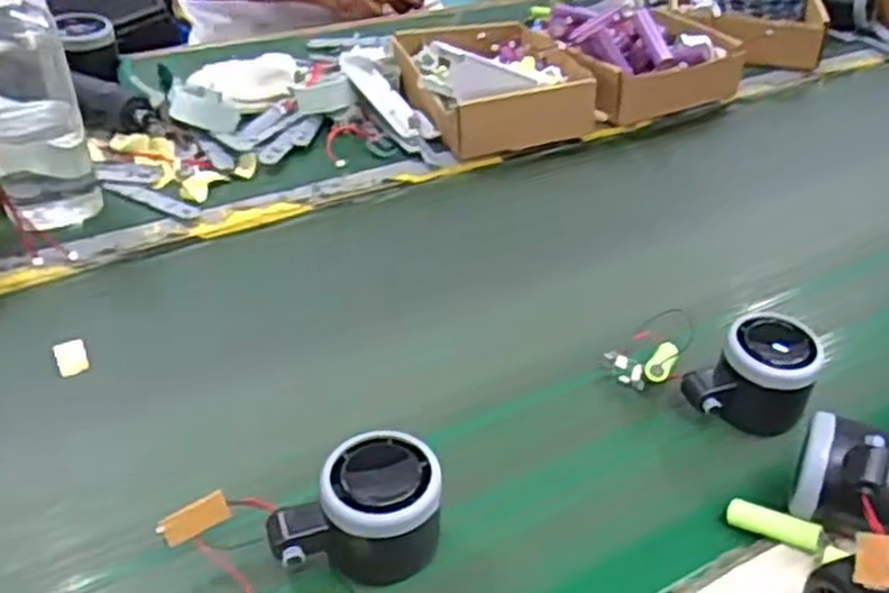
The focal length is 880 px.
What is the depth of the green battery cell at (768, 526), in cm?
46.3
